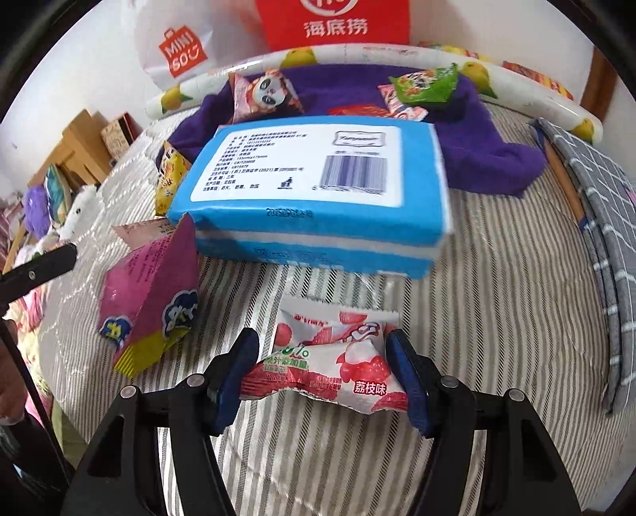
Between the spot at [287, 166] and the spot at [365, 346], the one closer to the camera is the spot at [365, 346].
Between the spot at [416, 456] and the spot at [514, 184], the one that comes first in depth is the spot at [416, 456].
Ranking the spot at [364, 352] and the spot at [235, 186] by depth, the farther comes out as the spot at [235, 186].
The estimated depth of the spot at [176, 278] from the camera is 119 mm.
